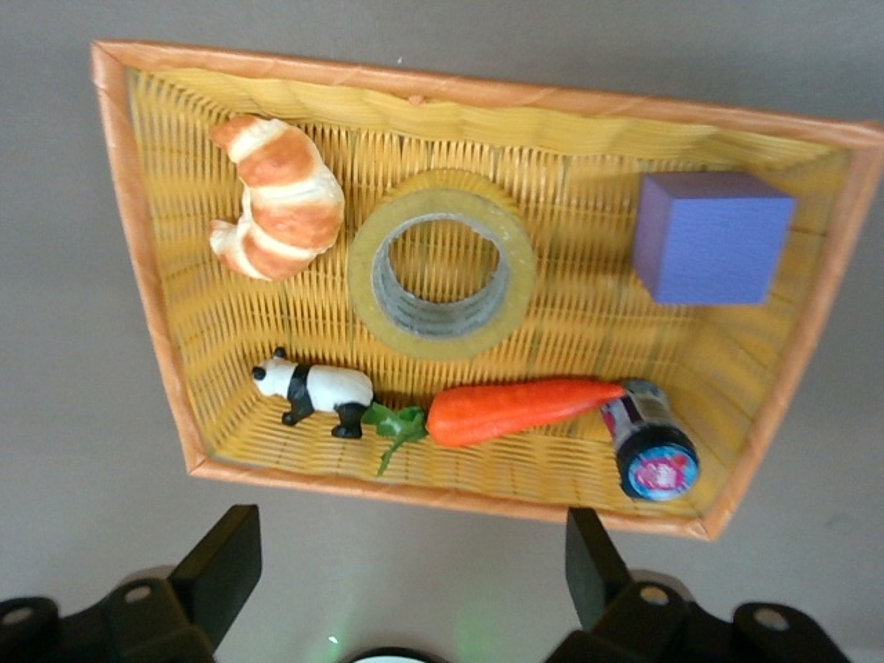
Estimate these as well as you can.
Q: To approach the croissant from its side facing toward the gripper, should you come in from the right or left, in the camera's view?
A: right
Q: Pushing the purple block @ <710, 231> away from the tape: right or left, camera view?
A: right
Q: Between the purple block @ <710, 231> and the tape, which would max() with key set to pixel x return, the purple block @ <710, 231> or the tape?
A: the purple block
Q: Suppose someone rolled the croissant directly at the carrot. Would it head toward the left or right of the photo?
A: right
